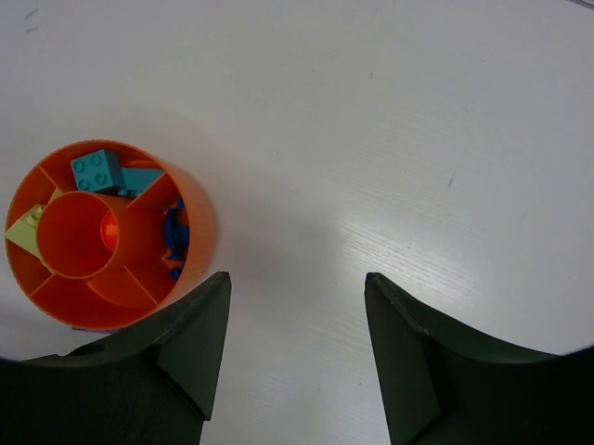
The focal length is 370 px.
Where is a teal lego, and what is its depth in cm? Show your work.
Location: (97, 171)
Edge pixels: (75, 179), (120, 167)
Apparent size = √((120 − 75)² + (179 − 167)²) = 47 px
True size ≈ 3.6 cm
Distance from the camera = focal length × true size ÷ apparent size = 370 × 3.6 ÷ 47 = 28.3 cm
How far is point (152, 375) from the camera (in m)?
0.072
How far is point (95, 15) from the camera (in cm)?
38.0
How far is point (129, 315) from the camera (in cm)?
29.4
